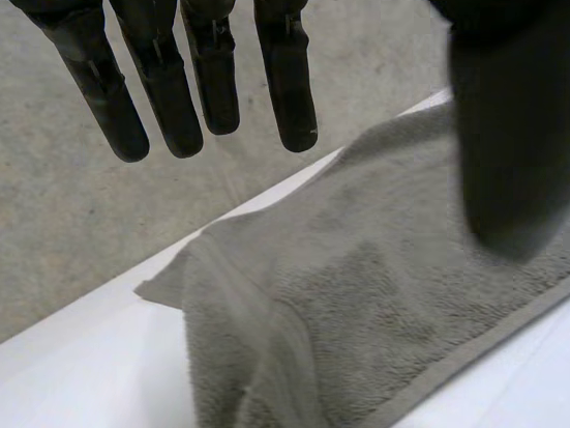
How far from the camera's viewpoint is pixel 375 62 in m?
0.845

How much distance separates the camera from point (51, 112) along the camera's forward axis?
0.545 meters

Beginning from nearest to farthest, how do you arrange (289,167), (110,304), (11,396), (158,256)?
(11,396) < (110,304) < (158,256) < (289,167)

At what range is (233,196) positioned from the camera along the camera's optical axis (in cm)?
69.2

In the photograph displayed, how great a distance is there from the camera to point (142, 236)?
61.5 cm

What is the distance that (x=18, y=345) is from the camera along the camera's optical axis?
491mm

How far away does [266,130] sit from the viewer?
2.358ft

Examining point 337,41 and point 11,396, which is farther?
point 337,41

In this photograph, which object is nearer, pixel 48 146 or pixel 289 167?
pixel 48 146

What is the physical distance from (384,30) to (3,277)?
32.00 inches

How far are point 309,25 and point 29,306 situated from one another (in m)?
0.652

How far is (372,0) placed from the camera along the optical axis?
0.836 m

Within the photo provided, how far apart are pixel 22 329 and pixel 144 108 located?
1.152ft

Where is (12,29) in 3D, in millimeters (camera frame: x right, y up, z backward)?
(-350, 237, -519)

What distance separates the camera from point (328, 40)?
0.781m

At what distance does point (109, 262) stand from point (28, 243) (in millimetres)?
106

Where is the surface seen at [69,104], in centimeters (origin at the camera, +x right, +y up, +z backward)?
(-29.7, 15.1, -55.6)
